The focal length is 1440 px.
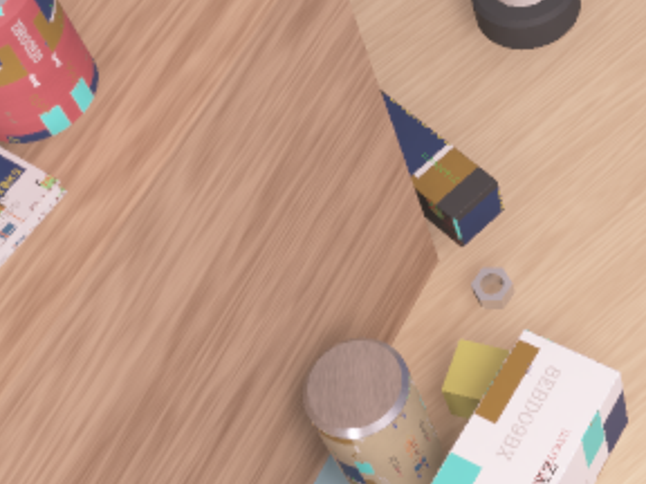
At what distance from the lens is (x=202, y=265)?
757mm

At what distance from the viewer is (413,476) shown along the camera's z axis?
0.915 metres

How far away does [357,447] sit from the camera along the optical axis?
86.1 cm

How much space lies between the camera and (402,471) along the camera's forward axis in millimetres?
903

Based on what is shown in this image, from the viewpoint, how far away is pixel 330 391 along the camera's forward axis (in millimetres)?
866

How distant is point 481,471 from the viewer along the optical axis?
2.835ft

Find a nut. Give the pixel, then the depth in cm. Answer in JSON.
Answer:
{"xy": [499, 296], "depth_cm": 99.4}

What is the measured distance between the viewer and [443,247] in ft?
3.419

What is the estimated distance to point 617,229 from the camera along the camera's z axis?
1014 mm
